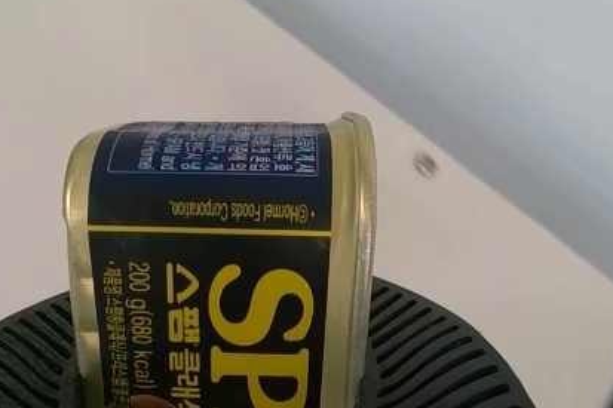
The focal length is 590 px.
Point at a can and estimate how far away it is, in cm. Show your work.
Pixel: (221, 236)
Edges: (77, 347), (364, 347)
Apparent size = 364 - 77 = 287 px
Actual size: about 4.5 cm
Depth = focal length * actual size / apparent size = 590 * 4.5 / 287 = 9.3 cm
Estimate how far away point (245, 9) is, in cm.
39.7
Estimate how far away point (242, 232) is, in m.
0.085
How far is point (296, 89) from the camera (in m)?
0.375
